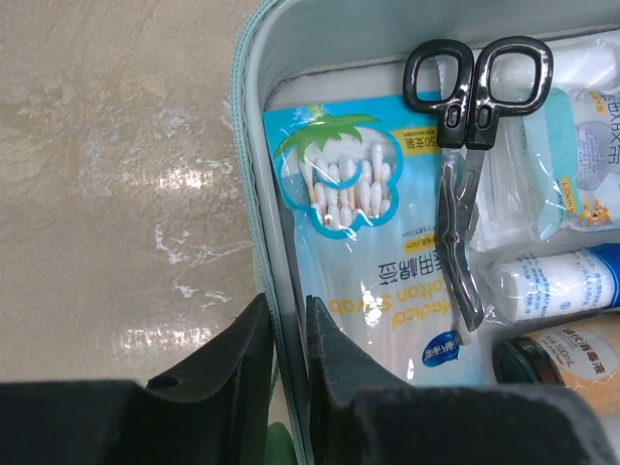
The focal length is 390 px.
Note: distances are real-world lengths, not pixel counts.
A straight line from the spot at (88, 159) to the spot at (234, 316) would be 10.7 centimeters long.
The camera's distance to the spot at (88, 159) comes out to 19.3 centimeters.
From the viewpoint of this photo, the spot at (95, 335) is 19.9 centimeters away.
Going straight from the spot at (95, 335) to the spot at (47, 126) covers 10.6 centimeters.
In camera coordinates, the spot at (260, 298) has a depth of 13.4 centimeters.
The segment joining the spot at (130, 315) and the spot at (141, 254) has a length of 3.2 centimeters.
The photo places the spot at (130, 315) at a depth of 20.0 centimeters.
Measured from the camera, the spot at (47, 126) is 19.0 centimeters away.
